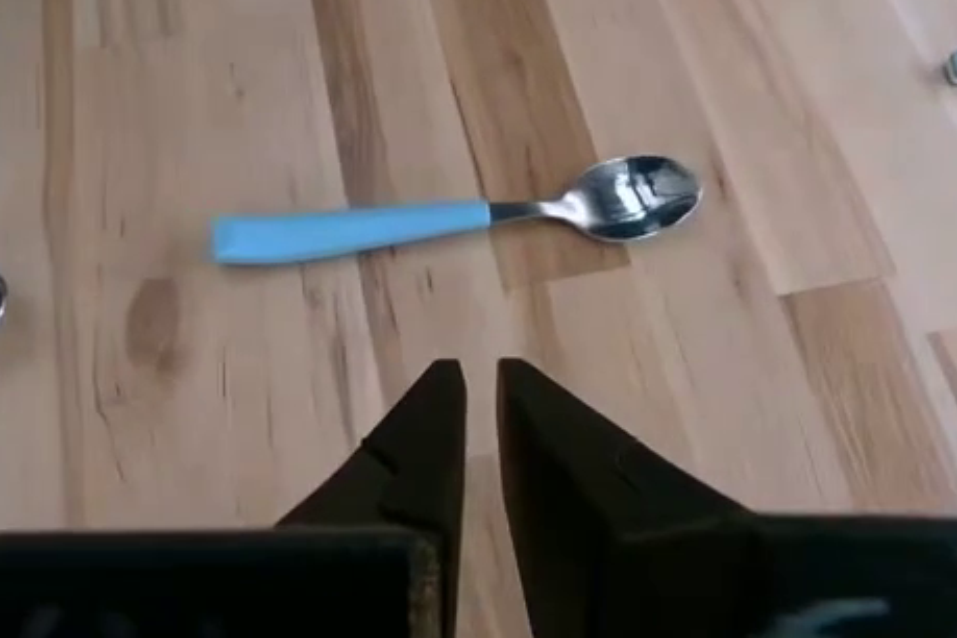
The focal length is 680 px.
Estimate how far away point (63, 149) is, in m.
0.23
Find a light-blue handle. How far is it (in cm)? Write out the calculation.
Pixel: (284, 238)
Edge pixels: (212, 243), (489, 224)
Size in the image = √((489 − 212)² + (243 − 224)²) = 278 px
True size ≈ 8.7 cm
Distance = focal length × true size / size in the image = 680 × 8.7 / 278 = 21.3 cm
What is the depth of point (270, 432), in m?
0.20
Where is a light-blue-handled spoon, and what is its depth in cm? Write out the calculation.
Pixel: (636, 194)
Edge pixels: (216, 260), (700, 188)
Size in the image = √((700 − 216)² + (260 − 188)²) = 489 px
True size ≈ 15.9 cm
Distance = focal length × true size / size in the image = 680 × 15.9 / 489 = 22.1 cm
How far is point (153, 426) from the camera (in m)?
0.20
